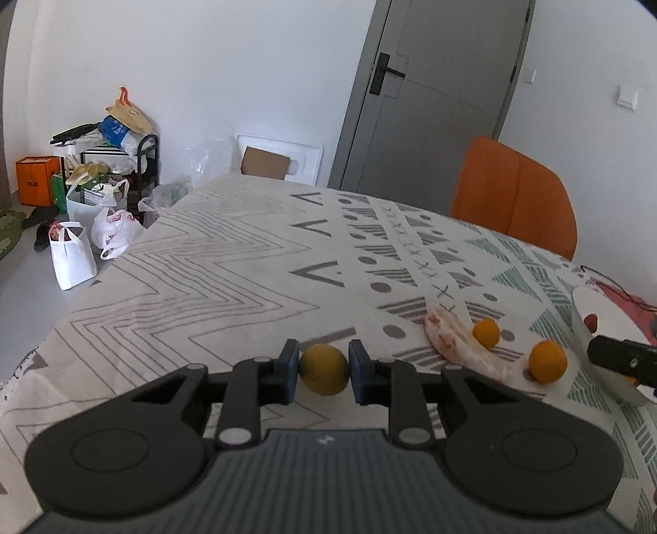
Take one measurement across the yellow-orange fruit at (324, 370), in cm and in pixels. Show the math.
Physical size: about 2.4 cm
Endpoints: (324, 343), (324, 396)
Size in pixels = 396 - 343 = 53 px
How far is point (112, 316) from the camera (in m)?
0.162
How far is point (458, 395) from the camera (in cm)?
7.5
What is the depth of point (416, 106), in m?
1.359
